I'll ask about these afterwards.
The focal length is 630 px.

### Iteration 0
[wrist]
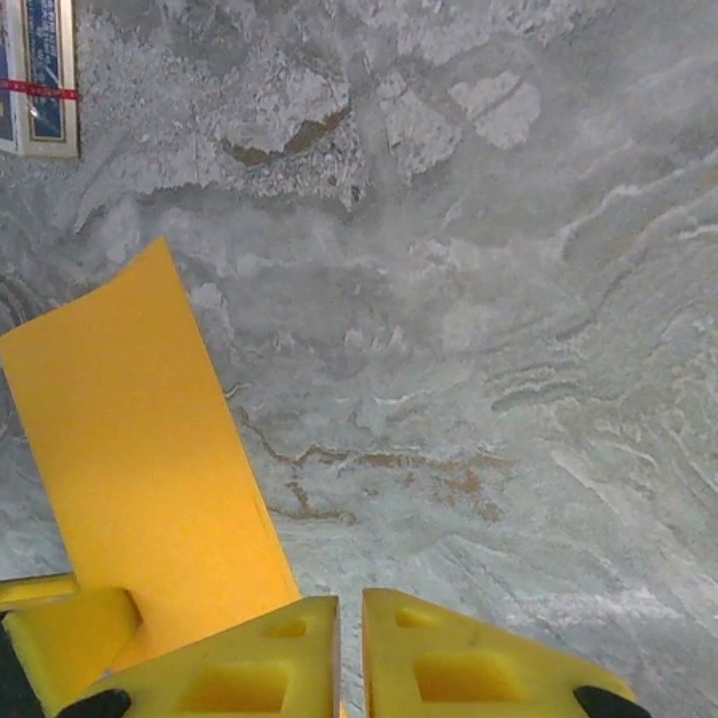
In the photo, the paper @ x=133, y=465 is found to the left of the gripper.

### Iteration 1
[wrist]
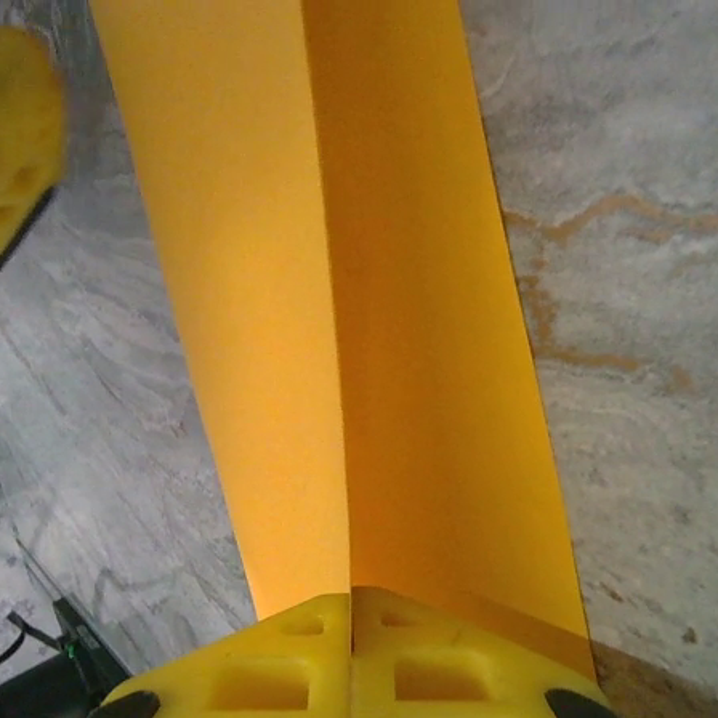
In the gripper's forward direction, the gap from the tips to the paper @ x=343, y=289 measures 20 mm.
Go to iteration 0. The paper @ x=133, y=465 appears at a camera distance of 200 mm.

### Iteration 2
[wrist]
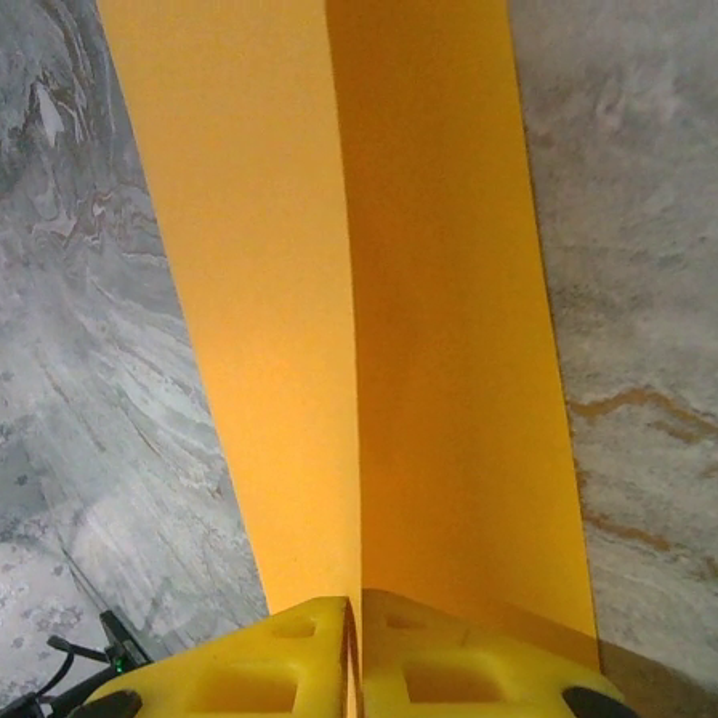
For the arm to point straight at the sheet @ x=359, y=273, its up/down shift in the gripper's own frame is 50 mm up.

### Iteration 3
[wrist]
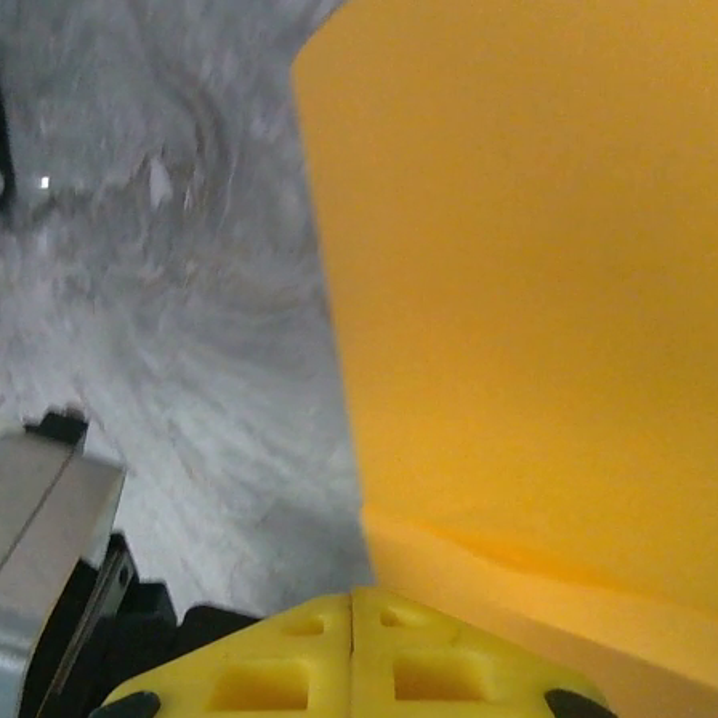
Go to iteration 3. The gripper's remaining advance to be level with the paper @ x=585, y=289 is 22 mm.
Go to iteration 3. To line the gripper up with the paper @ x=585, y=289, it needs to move 35 mm to the right.
